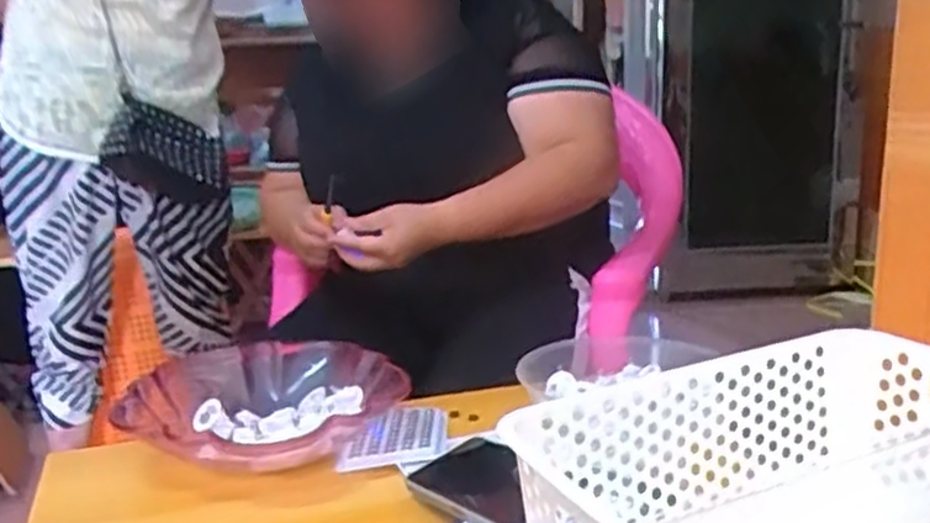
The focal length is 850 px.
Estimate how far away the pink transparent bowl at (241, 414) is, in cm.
83.3
